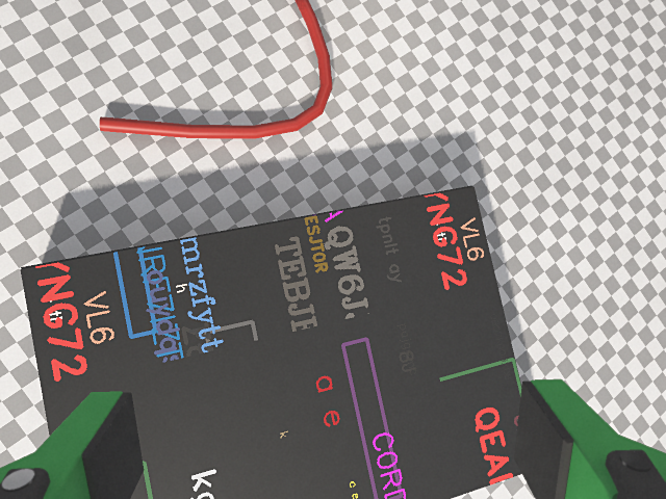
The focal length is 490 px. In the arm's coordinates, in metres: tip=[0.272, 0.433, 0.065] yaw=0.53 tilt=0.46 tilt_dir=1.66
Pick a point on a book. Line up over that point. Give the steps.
Book: pixel (296, 353)
Going straight down, the gripper lands at: (279, 369)
Gap right in the picture: about 0.008 m
Gap up in the picture: about 0.007 m
Picture right, in the arm's axes = (cos(yaw), sin(yaw)) = (cos(0.53), sin(0.53)) = (0.863, 0.506)
Picture up, in the arm's axes = (-sin(yaw), cos(yaw)) = (-0.506, 0.863)
Move = gap right * picture right + gap up * picture up = 0.008 * (0.863, 0.506) + 0.007 * (-0.506, 0.863) = (0.003, 0.010) m
New position = tip + move = (0.272, 0.433) + (0.003, 0.010) = (0.275, 0.443) m
Length of the move = sqrt(0.003^2 + 0.010^2) = 0.010 m
Lined up before the move (within 0.02 m)? 0.010 < 0.02, so yes
